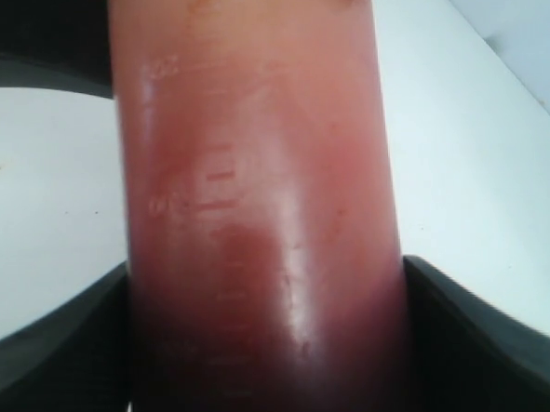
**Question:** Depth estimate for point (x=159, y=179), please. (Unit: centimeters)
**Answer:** I'd say 9.3 cm.

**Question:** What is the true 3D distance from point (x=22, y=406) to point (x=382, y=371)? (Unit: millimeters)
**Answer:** Around 53 mm.

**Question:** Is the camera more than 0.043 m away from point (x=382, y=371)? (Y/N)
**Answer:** Y.

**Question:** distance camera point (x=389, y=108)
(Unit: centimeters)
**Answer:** It's roughly 50.3 cm from the lens.

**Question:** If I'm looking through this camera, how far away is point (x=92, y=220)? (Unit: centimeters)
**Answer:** 36.5 cm.

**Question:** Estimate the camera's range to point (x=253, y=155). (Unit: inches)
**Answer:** Roughly 3.5 in from the viewpoint.

